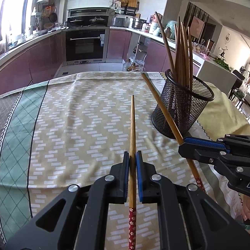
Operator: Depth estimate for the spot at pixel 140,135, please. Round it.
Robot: Roughly 20 cm.
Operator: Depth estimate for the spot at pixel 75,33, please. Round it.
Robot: Roughly 152 cm.
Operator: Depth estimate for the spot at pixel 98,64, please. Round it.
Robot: Roughly 208 cm.
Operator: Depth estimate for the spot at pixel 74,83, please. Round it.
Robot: Roughly 27 cm.
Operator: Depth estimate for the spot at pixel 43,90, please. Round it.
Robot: Roughly 24 cm.
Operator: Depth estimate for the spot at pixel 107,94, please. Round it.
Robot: Roughly 26 cm.
